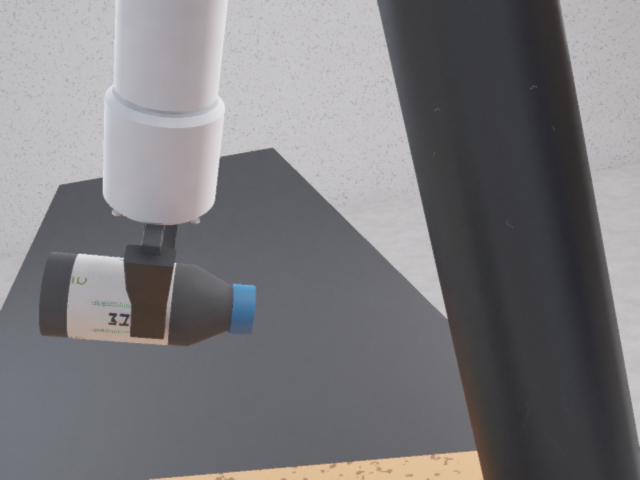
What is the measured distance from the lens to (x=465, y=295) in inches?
8.41

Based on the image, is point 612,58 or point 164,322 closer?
point 164,322

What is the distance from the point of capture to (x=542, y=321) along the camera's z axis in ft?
0.672

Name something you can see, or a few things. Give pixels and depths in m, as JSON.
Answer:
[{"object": "bottle", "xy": [106, 308], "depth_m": 0.421}]

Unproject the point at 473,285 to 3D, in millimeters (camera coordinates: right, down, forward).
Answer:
(43, 13, 211)

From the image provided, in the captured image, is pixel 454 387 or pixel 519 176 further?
pixel 454 387

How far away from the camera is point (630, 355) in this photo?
199.2 centimetres

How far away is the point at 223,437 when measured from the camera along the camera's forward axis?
24.86 inches

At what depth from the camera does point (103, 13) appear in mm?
3330

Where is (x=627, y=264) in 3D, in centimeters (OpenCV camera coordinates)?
(104.7, 8.3, 256.5)

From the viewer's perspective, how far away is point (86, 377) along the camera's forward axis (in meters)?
0.772

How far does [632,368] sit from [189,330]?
5.761 ft

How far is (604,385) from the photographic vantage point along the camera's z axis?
8.37 inches

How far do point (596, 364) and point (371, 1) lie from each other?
11.060 feet

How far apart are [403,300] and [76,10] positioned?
2936 mm

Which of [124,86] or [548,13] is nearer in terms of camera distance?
[548,13]

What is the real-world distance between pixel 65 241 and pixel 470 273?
3.800 ft

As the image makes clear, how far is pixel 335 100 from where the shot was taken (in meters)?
3.515
